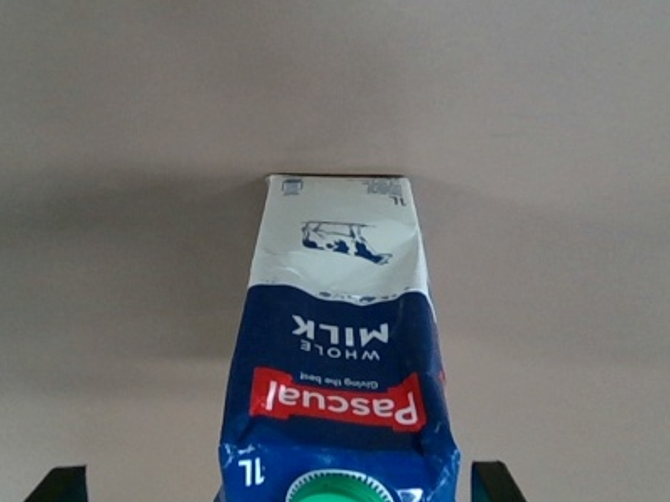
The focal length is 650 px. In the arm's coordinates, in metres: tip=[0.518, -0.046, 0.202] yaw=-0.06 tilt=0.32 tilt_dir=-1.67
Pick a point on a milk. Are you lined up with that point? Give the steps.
Milk: pixel (338, 437)
Where the gripper would land: (292, 308)
Offset right in the image ~ 0.015 m
Offset up in the image ~ -0.009 m
Image right, in the arm's axes = (cos(yaw), sin(yaw)) = (cos(-0.06), sin(-0.06)) = (0.998, -0.060)
Image up, in the arm's axes = (-sin(yaw), cos(yaw)) = (0.060, 0.998)
Move = offset right * image right + offset up * image up = 0.015 * (0.998, -0.060) + (-0.009) * (0.060, 0.998) = (0.014, -0.010) m
New position = tip + move = (0.518, -0.046) + (0.014, -0.010) = (0.532, -0.056) m
Distance to move = sqrt(0.014**2 + (-0.010)**2) = 0.017 m
Lined up (within 0.02 m)? 0.017 < 0.02, so yes
